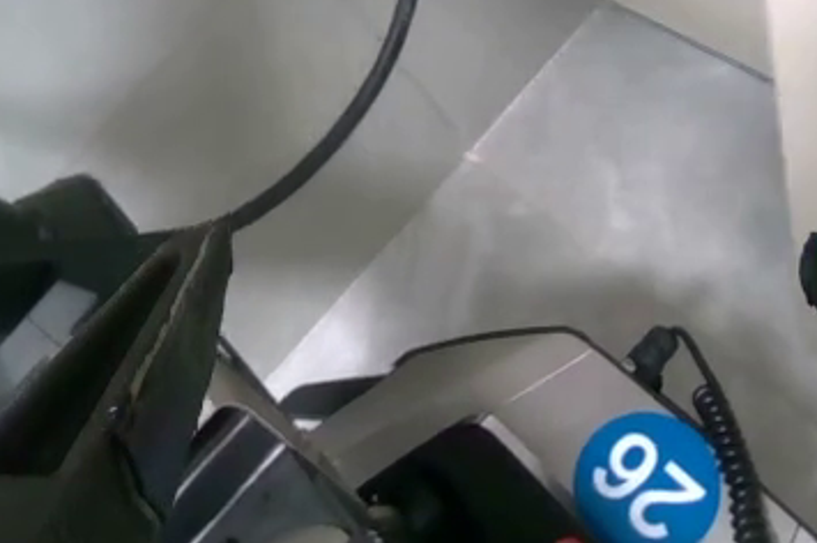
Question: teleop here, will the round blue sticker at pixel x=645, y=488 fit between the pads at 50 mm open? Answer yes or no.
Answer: No

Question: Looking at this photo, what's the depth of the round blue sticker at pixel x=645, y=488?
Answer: The camera sees the round blue sticker at pixel x=645, y=488 at a depth of 497 mm.

